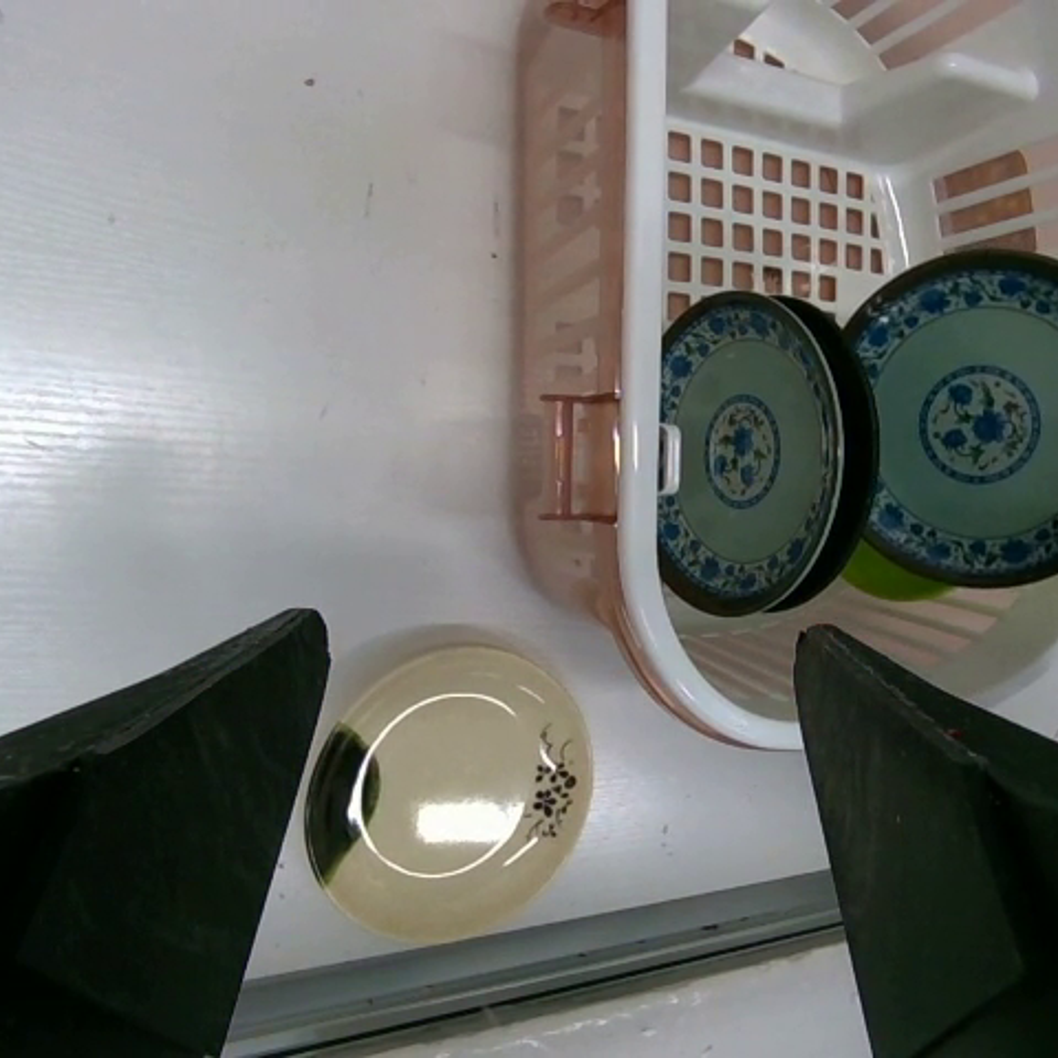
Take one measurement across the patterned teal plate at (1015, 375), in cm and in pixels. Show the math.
True size ≈ 14.7 cm
Opposite edges: (995, 251), (1025, 583)
Size in the image = sqrt((1025 - 995)^2 + (583 - 251)^2) = 333 px
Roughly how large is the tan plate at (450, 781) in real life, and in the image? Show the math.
True size ≈ 15.1 cm
Opposite edges: (357, 917), (542, 670)
Size in the image = sqrt((542 - 357)^2 + (917 - 670)^2) = 309 px
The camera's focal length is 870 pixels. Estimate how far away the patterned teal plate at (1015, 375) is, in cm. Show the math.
Depth = focal length * true size / size in the image = 870 * 14.7 / 333 = 38.4 cm
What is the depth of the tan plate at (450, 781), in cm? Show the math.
Depth = focal length * true size / size in the image = 870 * 15.1 / 309 = 42.5 cm
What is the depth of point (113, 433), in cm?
36.8
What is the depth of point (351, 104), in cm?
40.5
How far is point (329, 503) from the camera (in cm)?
41.3
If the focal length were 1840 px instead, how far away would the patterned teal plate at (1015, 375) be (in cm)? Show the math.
Depth = focal length * true size / size in the image = 1840 * 14.7 / 333 = 81.2 cm
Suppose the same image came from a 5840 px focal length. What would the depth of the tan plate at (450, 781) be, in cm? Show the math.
Depth = focal length * true size / size in the image = 5840 * 15.1 / 309 = 285.4 cm
